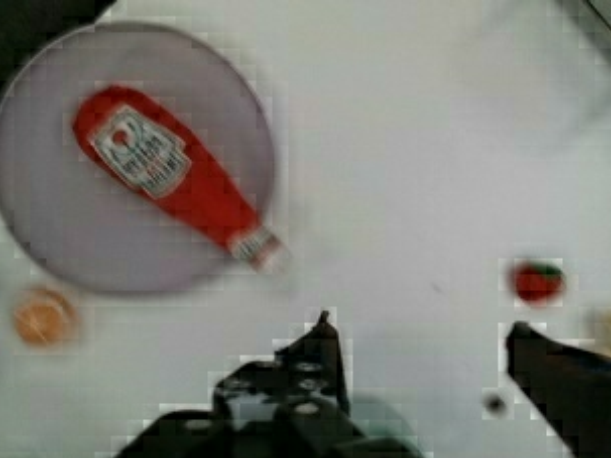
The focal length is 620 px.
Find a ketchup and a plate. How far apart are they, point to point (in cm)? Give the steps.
Ketchup: pixel (172, 176), depth: about 54.2 cm
Plate: pixel (69, 231), depth: about 56.7 cm
Gap across the image: about 10.9 cm
Depth gap = 56.7 - 54.2 = 2.5 cm
Total distance = sqrt(gap across the image^2 + depth gap^2) = sqrt(10.9^2 + 2.5^2) = 11.2 cm
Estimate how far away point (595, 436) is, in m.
0.13
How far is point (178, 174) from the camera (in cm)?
54.2
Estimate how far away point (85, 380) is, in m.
0.57
